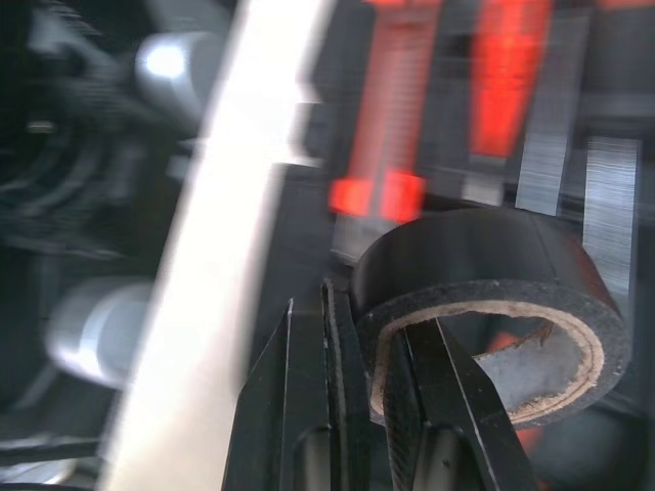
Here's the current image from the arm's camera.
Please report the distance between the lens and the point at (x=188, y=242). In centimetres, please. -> ~19.6 cm.
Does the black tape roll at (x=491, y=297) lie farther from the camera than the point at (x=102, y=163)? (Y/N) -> N.
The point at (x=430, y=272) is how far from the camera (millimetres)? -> ~68 mm.
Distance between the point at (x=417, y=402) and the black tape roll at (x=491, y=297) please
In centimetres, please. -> ~2.1 cm.
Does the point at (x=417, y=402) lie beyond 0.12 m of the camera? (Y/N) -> N.
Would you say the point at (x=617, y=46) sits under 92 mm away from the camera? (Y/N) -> N.
